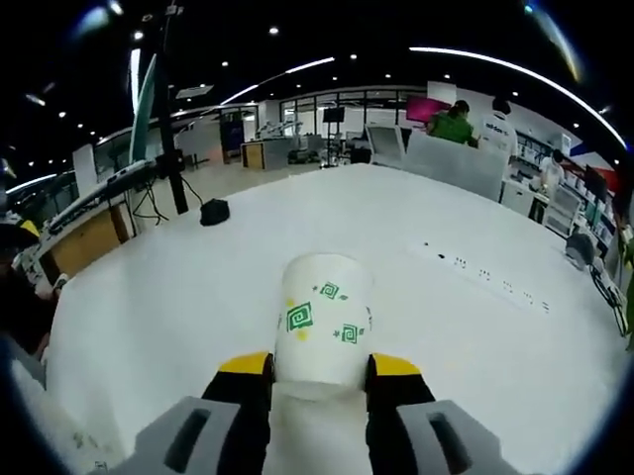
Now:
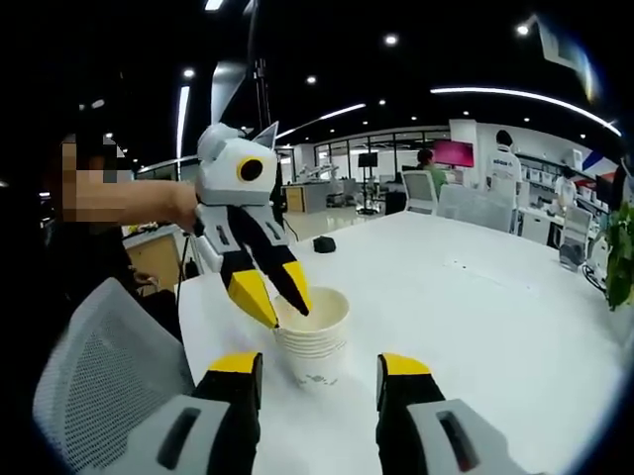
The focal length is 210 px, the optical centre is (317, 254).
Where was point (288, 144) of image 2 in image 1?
[252, 101]
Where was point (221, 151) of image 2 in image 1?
out of view
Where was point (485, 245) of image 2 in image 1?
[471, 216]
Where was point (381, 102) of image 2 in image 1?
[352, 56]
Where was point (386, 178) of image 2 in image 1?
[353, 135]
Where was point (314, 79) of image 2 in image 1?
[276, 30]
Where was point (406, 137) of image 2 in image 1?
[379, 95]
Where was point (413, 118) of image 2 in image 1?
[387, 76]
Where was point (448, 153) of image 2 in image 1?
[422, 111]
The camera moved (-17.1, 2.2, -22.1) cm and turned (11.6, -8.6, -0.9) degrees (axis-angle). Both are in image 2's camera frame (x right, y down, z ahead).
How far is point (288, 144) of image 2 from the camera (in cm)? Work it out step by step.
In image 1: (252, 101)
Lens distortion: too large to triangulate
Depth by eye ≈ 528.1 cm
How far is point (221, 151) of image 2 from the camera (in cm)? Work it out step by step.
In image 1: out of view, so can't triangulate
Depth by eye ≈ 15.8 cm
